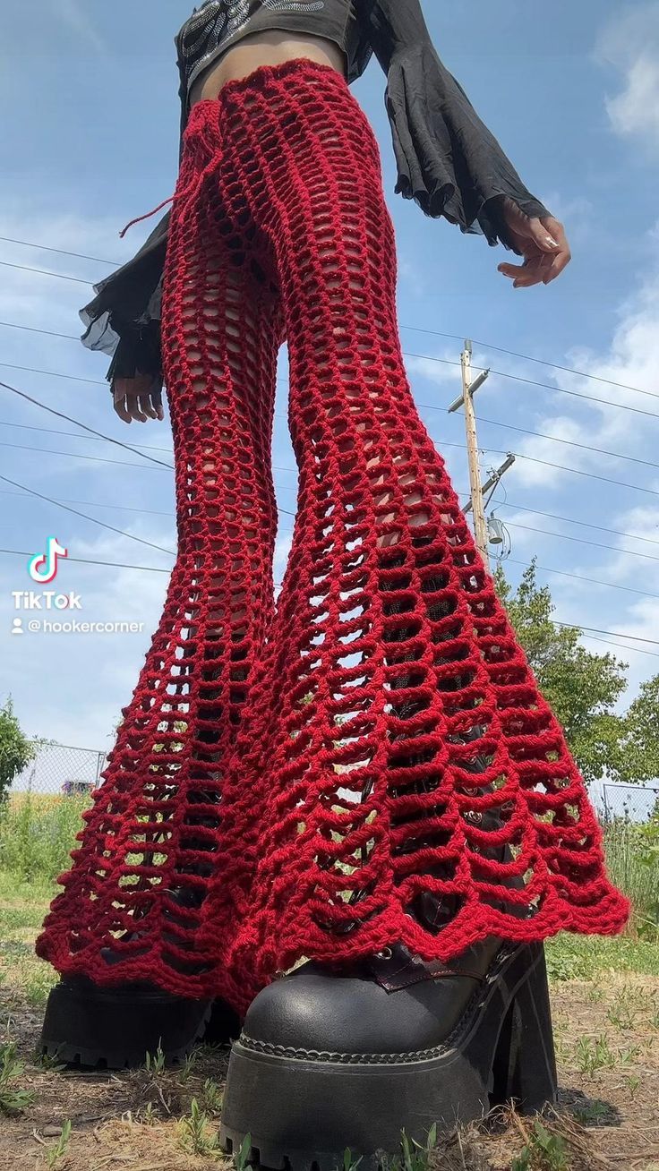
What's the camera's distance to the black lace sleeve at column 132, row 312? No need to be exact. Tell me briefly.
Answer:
The camera is 6 ft from the black lace sleeve at column 132, row 312.
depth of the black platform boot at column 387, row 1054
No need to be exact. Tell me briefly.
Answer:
Roughly 3 ft.
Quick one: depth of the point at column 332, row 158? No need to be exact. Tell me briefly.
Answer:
Depth: 4 ft.
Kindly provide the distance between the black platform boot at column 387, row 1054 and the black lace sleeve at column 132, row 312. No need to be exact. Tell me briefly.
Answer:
My estimate is 4 ft.
